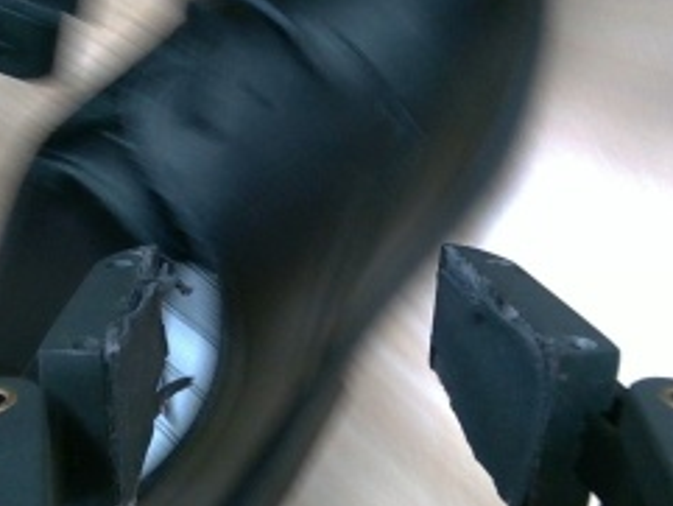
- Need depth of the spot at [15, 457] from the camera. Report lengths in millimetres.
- The spot at [15, 457] has a depth from the camera of 57mm.
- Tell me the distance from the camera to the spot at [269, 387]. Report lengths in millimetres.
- The camera is separated from the spot at [269, 387] by 146mm.
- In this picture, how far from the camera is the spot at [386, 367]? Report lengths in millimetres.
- The z-distance from the camera to the spot at [386, 367] is 195mm.
